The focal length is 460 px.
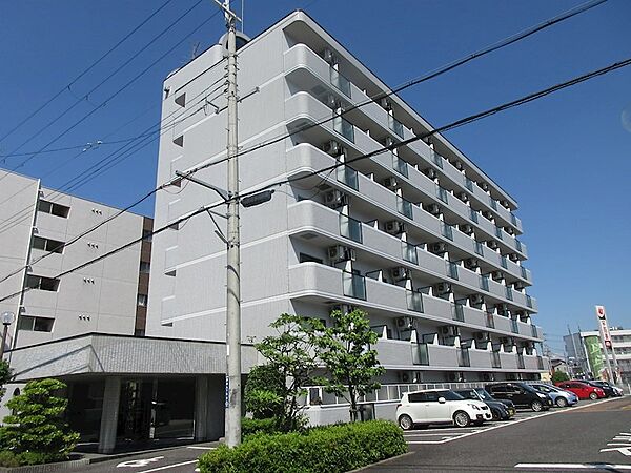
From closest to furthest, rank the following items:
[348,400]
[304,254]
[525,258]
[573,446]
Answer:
[573,446] → [348,400] → [304,254] → [525,258]

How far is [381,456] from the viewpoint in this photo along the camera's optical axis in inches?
441

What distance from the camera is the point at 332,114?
23062 millimetres

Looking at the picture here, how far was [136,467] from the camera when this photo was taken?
13039mm

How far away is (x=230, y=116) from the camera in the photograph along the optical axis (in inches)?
433

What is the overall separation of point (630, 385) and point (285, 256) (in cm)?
4256

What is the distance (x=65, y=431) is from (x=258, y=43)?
62.8 ft

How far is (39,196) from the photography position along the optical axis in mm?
29484

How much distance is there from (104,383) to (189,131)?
1446 centimetres

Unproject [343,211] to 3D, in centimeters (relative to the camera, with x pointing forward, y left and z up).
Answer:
(2219, -133, 118)

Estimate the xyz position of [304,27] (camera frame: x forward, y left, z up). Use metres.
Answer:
(22.73, 0.54, 10.21)

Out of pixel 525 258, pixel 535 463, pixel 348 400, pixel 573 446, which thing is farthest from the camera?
pixel 525 258

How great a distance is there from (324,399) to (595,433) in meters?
9.42

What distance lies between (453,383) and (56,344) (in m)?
20.8

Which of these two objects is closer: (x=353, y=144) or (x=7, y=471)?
(x=7, y=471)

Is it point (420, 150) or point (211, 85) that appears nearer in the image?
point (211, 85)

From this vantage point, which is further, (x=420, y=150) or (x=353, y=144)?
(x=420, y=150)

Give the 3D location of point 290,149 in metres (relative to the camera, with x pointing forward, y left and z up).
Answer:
(20.67, 1.10, 3.86)

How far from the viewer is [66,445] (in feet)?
43.7

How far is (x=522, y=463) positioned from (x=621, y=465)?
5.72 ft

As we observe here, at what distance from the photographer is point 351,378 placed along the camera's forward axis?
520 inches

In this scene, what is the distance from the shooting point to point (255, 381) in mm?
15133

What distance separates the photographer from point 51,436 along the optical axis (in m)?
12.8
